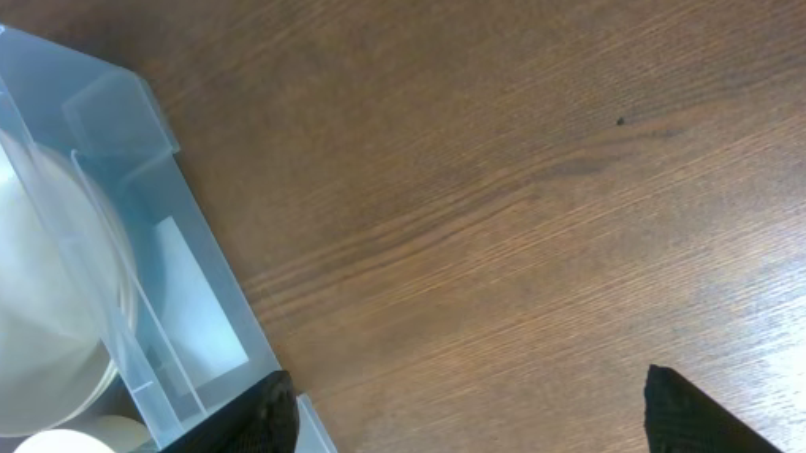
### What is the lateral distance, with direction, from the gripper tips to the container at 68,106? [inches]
Probably 9.6 inches left.

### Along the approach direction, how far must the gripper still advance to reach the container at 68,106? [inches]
About 9.5 inches.

